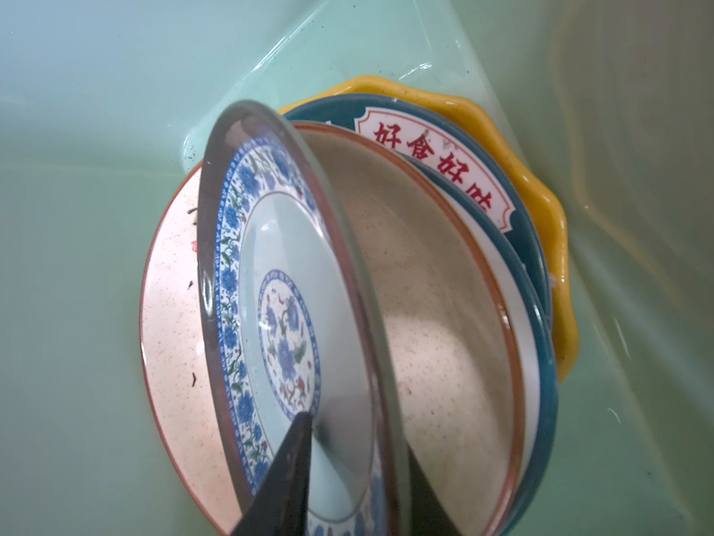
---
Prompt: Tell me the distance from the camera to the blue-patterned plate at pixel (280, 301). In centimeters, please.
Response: Maybe 11.8 cm.

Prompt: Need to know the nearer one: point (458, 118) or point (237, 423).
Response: I'd say point (458, 118).

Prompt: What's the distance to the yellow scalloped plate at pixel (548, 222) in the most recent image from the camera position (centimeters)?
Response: I'd estimate 11.6 cm.

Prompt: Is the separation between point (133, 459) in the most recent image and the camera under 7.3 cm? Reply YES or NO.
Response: NO

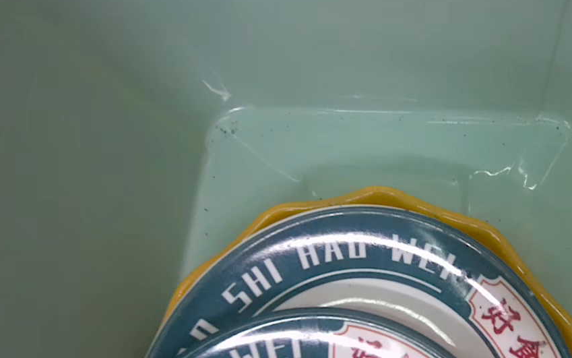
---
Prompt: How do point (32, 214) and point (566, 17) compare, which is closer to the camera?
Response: That's point (566, 17).

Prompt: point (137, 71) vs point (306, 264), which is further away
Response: The more distant is point (137, 71).

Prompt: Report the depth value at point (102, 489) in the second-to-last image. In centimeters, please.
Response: About 13.4 cm.

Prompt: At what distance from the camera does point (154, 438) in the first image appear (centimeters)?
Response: Somewhere near 15.5 cm.

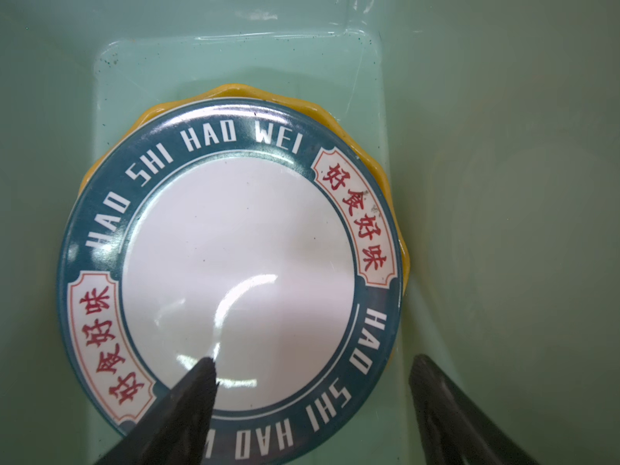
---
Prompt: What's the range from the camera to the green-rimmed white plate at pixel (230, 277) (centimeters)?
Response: 15.3 cm from the camera.

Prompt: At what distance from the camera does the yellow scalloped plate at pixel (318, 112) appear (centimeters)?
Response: The depth is 14.8 cm.

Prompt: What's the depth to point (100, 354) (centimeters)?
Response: Roughly 14.2 cm from the viewpoint.

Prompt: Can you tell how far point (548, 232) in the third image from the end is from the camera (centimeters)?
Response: Around 11.6 cm.

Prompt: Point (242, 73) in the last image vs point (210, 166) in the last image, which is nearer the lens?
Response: Going with point (210, 166) in the last image.

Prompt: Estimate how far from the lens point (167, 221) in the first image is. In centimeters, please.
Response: Roughly 14.0 cm from the viewpoint.

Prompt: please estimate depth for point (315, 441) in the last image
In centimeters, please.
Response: About 13.5 cm.

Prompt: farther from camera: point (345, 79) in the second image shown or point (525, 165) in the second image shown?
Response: My answer is point (345, 79) in the second image shown.

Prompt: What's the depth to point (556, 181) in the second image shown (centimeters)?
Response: Approximately 19.5 cm.

